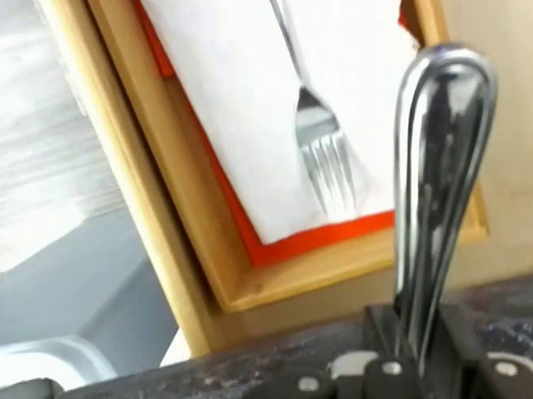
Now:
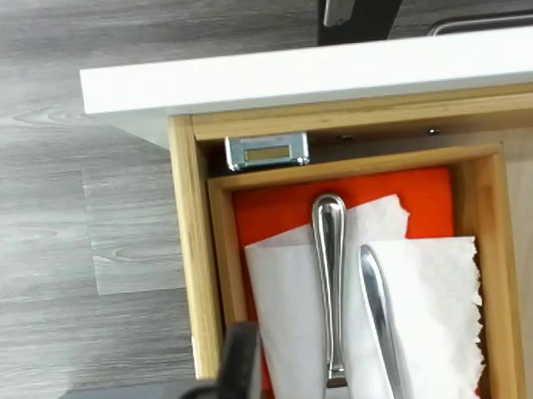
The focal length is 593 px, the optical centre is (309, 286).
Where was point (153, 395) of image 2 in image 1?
hidden
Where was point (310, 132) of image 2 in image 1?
out of view
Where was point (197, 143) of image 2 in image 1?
out of view
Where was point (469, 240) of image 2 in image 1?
out of view
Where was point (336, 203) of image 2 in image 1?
out of view
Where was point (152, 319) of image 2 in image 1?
hidden
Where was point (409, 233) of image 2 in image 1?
out of view
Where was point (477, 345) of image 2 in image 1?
out of view
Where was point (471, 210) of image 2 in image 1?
out of view
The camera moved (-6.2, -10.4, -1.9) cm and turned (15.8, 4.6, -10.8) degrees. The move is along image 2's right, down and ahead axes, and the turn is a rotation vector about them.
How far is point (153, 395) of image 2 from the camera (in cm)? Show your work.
Same point in image 1: hidden, so can't triangulate
Depth by eye ~ 104.1 cm
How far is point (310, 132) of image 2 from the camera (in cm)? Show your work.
Same point in image 1: out of view, so can't triangulate
Depth by eye ~ 29.1 cm
